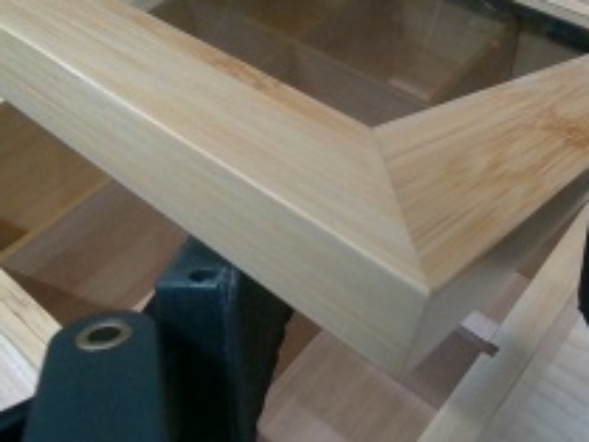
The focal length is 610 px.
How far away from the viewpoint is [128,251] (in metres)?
0.25

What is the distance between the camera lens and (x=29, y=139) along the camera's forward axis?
274mm

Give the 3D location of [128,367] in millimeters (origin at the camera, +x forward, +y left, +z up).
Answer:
(64, 16, -14)

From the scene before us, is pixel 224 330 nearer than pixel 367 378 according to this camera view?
Yes

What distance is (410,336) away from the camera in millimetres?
68

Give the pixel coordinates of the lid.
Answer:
(319, 97)

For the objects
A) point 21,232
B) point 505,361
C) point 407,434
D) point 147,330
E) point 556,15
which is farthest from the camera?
point 21,232

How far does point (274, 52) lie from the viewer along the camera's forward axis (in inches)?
10.25

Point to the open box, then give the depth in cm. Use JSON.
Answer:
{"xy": [66, 229], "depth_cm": 22.1}

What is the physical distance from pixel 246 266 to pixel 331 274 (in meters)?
0.01

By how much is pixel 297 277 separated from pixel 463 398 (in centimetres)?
9.7

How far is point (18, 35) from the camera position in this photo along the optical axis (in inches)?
3.88

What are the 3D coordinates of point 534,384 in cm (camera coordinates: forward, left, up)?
(22.4, -9.1, -6.2)

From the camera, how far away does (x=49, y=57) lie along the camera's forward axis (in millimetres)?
95

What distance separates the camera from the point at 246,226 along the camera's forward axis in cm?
7.9

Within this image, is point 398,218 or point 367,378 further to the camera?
point 367,378

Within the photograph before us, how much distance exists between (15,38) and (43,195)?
208 millimetres

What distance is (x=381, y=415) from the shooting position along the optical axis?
226 mm
